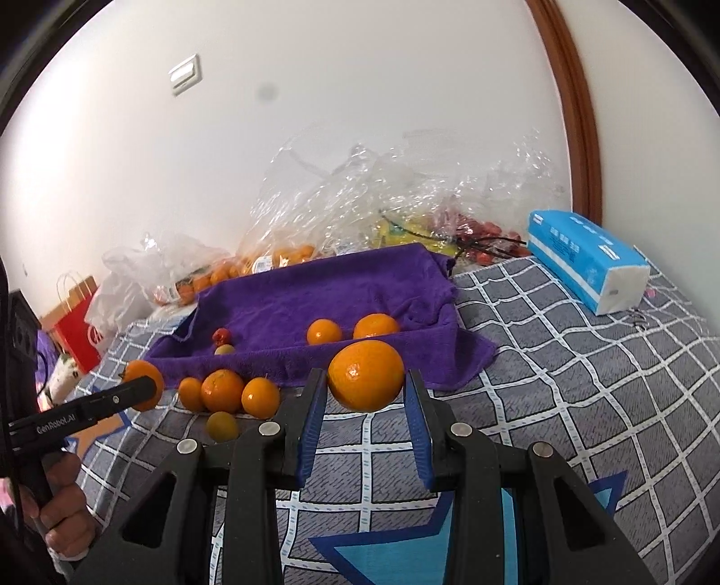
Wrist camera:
The surface at <164, 243> nearer to the lens than the surface at <139, 383>? Reply YES or NO. NO.
how much further is the surface at <260, 327> than the surface at <502, 429> from the cam
Measure in millimeters. 181 mm.
The surface at <367, 362> closer than the surface at <452, 87>? Reply YES or NO. YES.
